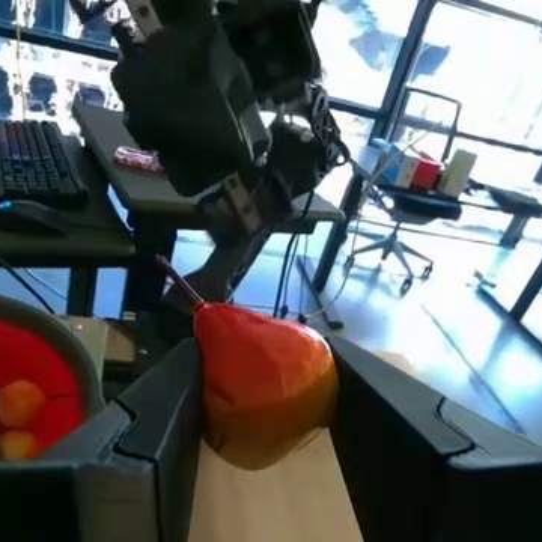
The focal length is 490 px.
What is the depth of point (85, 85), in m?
3.090
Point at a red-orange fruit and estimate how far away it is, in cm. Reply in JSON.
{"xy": [261, 381], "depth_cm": 8.6}
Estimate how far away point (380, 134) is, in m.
3.576
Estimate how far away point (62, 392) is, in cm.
31.0
